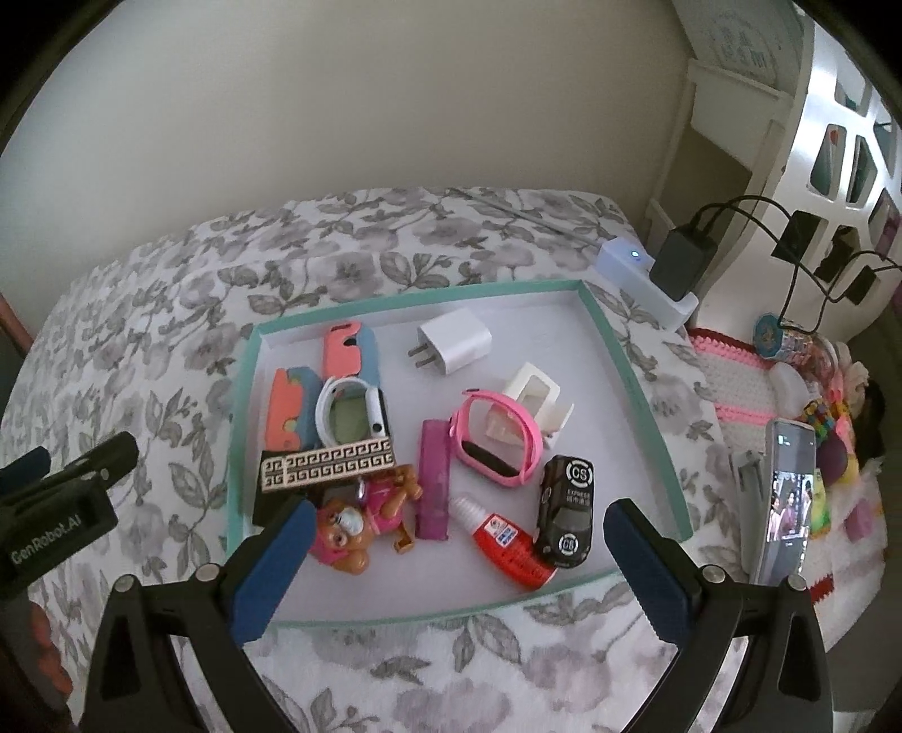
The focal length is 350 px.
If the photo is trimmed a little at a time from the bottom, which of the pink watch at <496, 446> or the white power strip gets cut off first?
The pink watch.
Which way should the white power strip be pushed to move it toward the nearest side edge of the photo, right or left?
Right.
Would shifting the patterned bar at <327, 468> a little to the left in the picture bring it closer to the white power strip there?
No.
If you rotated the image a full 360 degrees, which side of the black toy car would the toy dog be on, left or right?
Left.
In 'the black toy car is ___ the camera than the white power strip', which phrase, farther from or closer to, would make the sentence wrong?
Farther from.
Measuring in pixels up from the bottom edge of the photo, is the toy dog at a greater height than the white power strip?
No.
